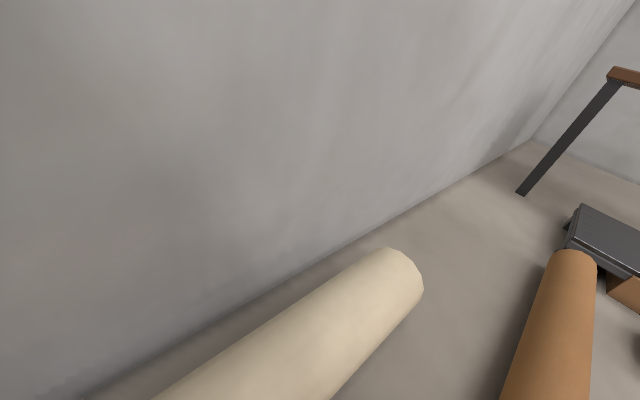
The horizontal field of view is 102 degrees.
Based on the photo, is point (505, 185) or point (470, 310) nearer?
point (470, 310)

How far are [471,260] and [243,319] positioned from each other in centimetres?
87.6

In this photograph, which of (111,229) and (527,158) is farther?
(527,158)

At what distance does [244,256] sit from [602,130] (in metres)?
3.746

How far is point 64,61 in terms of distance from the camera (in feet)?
0.696

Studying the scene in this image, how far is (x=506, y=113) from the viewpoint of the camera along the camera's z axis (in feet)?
4.703

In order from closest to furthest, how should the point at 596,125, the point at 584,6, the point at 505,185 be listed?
the point at 584,6, the point at 505,185, the point at 596,125

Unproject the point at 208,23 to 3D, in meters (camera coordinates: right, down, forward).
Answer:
(-0.114, -0.180, 0.264)

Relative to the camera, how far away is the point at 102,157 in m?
0.269

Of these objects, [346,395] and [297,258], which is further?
[297,258]

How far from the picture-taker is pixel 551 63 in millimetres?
1467

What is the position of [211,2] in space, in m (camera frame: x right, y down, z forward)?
(-0.107, -0.195, 0.255)

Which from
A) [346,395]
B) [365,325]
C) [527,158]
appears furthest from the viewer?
[527,158]

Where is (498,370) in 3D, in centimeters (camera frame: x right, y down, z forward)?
(47.2, 45.1, 68.5)

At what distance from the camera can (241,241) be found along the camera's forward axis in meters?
0.507

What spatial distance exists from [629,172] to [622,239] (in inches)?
88.31

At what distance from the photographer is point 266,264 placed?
62.3 cm

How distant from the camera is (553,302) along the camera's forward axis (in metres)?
0.767

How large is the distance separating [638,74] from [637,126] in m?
1.995

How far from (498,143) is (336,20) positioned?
191.0 centimetres

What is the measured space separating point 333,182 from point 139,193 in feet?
1.280

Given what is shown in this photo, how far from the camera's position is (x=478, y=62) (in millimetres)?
775

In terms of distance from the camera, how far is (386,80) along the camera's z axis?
52.0cm
